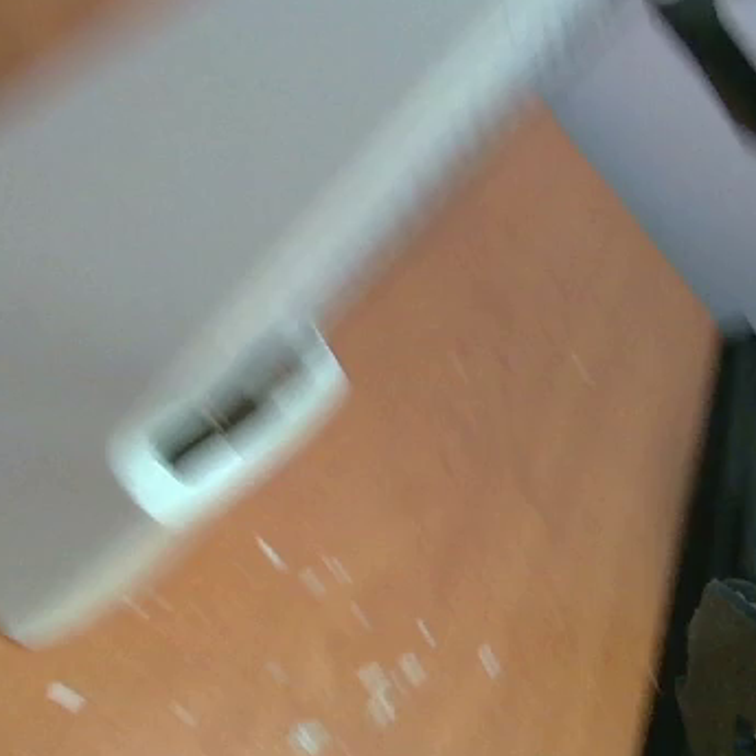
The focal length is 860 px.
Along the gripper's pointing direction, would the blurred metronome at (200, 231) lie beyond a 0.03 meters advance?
Yes.
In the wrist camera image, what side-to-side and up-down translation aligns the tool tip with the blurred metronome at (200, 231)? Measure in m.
0.016 meters left, then 0.023 meters up.
